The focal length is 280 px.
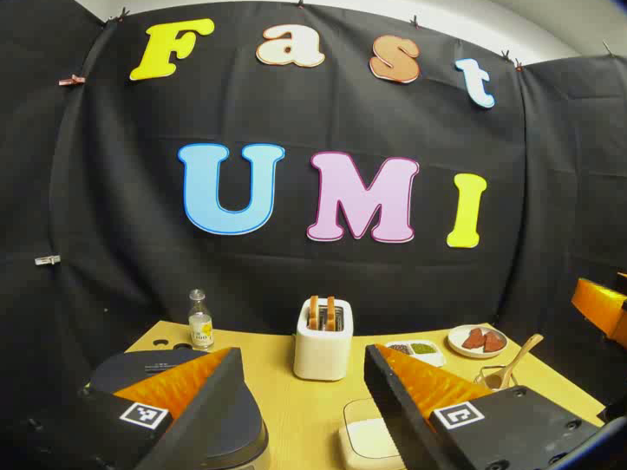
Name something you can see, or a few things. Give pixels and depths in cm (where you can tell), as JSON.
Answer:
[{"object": "white toaster", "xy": [323, 339], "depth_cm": 56.1}, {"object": "wooden spoon", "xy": [519, 356], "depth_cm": 39.9}, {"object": "small bottle", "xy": [199, 322], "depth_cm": 67.9}, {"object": "wooden table", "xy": [304, 434]}, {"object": "plate", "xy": [479, 342], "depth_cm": 67.4}, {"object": "chopstick holder", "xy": [493, 377], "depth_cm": 40.4}]

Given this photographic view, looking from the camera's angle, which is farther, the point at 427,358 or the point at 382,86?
the point at 382,86

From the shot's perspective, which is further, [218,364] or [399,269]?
[399,269]

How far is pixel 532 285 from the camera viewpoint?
32.73 inches

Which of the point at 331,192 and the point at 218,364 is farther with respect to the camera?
the point at 331,192

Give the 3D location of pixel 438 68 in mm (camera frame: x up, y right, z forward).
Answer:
(726, 496, 816)

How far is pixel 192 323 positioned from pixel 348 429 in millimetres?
509

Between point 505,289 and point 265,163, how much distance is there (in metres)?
1.05

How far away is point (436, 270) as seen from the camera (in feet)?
2.89

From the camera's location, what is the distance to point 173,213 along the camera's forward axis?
823mm

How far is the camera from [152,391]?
3.06 inches

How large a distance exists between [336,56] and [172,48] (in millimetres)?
636

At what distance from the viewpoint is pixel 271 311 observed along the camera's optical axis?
86.0cm

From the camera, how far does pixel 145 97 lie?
74.9cm

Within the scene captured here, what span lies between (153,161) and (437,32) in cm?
130.6

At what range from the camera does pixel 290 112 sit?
0.82 m

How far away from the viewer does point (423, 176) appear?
86.0 centimetres

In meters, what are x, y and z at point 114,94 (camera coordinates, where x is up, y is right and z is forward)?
(0.592, -0.751, 0.715)
